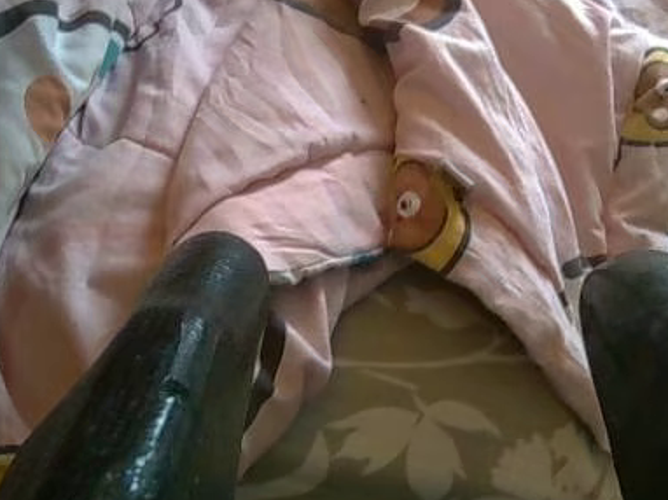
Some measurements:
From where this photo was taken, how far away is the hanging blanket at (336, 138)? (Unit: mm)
368
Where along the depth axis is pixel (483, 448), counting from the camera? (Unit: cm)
37.3
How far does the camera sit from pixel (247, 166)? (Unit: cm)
34.4
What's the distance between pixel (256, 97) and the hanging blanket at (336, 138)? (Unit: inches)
2.1
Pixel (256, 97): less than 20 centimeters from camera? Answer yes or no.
No.
